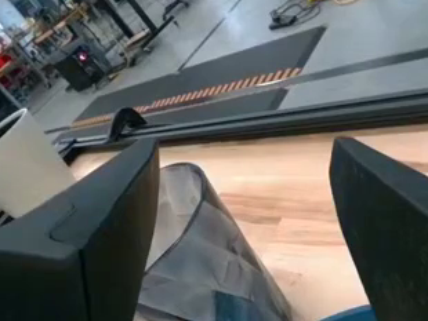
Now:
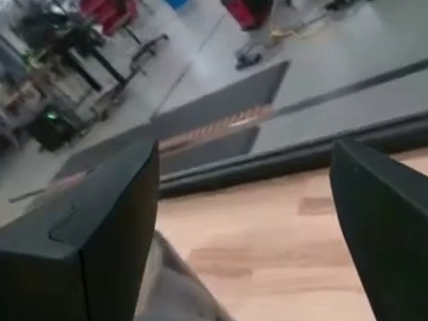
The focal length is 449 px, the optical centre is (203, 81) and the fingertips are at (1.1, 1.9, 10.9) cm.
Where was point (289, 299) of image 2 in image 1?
[315, 250]
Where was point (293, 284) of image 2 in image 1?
[320, 236]
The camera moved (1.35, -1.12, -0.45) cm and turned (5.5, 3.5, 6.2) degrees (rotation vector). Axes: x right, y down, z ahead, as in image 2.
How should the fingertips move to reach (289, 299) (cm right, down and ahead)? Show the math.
Match in image 1: (315, 250)
Lens distortion: small
With the camera's turn undone = (315, 250) rotated by (-5.5, -3.5, -6.2) degrees = (311, 286)
Shift in x = 311 - 289 = 22 px
Pixels from centre = 311 - 203 = 108 px
Depth = (focal length * move right - pixels from centre * move ahead) / shift = (449 * 1.35 - 108 * (-0.45)) / 22 = (606.15 - (-48.6)) / 22 = 654.75 / 22 = 29.8 cm
Right of the camera = (x - centre x) * depth / focal length = (289 - 203) * 29.8 / 449 = 5.7 cm
Down from the camera = (y - centre y) * depth / focal length = (299 - 81) * 29.8 / 449 = 14.5 cm
From the fingertips = (right, down, depth) - fingertips = (5.7, 14.5, 29.8) - (1.1, 1.9, 10.9) = (4.6, 12.6, 18.9) cm
Between the fingers? no
